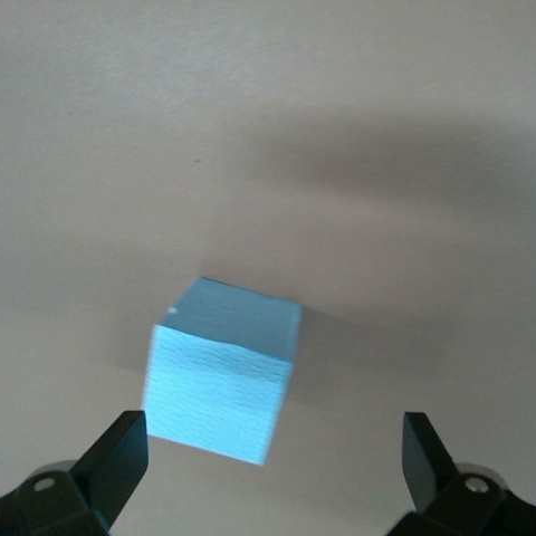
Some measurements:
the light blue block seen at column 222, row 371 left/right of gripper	Left
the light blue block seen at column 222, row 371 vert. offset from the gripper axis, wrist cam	Up 1.9 centimeters
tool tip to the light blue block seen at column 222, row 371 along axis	2.0 centimeters
